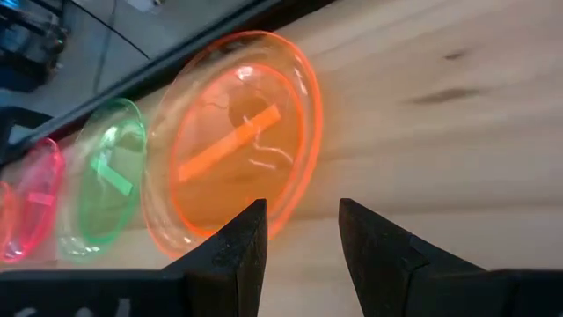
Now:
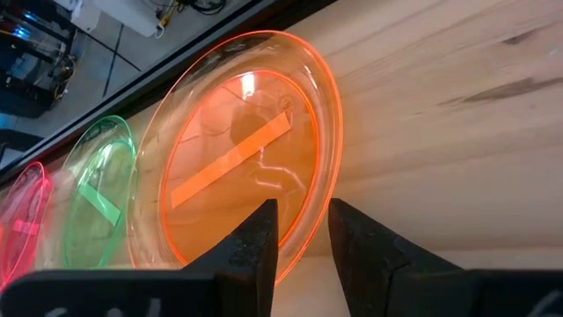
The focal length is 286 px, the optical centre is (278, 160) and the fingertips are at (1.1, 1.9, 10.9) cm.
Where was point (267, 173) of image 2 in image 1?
[263, 154]
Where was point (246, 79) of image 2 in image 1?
[244, 73]
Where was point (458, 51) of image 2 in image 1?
[417, 61]
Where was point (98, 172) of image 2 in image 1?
[109, 149]
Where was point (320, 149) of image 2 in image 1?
[305, 135]
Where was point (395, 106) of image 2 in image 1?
[365, 103]
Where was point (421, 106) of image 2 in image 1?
[386, 104]
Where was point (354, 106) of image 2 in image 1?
[333, 100]
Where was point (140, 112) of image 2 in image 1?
[147, 95]
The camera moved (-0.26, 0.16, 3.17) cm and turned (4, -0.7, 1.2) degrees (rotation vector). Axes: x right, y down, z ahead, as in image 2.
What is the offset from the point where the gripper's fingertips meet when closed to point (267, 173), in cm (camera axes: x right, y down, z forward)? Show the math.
In image 1: (263, 154)
Lens distortion: small
With the camera's turn undone = (263, 154) rotated by (-4, 0.7, -1.2) degrees = (267, 174)
Shift in y = 174 - 173 = 1 px, too small to triangulate
Depth by eye ≈ 15.1 cm
Right of the camera = (x - centre x) · depth / focal length = (267 - 278) · 15.1 / 286 = -0.6 cm
Down from the camera = (y - centre y) · depth / focal length = (173 - 160) · 15.1 / 286 = 0.7 cm
Offset = (right, down, depth) - fingertips = (-0.6, 0.7, 15.1) - (1.1, 1.9, 10.9) = (-1.7, -1.2, 4.2) cm
Between the fingers? no
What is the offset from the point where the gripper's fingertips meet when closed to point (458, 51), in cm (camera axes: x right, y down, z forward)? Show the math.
In image 1: (417, 61)
Lens distortion: small
With the camera's turn undone = (417, 61) rotated by (-4, 0.7, -1.2) degrees = (416, 80)
Shift in x = 416 - 458 = -42 px
Pixels from centre = 416 - 278 = 138 px
Depth = (focal length · move right - pixels from centre · move ahead) / shift = (286 · (-0.26) - 138 · 3.17) / (-42) = (-74.36 - 437.46) / (-42) = -511.82 / (-42) = 12.2 cm
Right of the camera = (x - centre x) · depth / focal length = (458 - 278) · 12.2 / 286 = 7.7 cm
Down from the camera = (y - centre y) · depth / focal length = (51 - 160) · 12.2 / 286 = -4.6 cm
Offset = (right, down, depth) - fingertips = (7.7, -4.6, 12.2) - (1.1, 1.9, 10.9) = (6.6, -6.5, 1.3) cm
Between the fingers? no
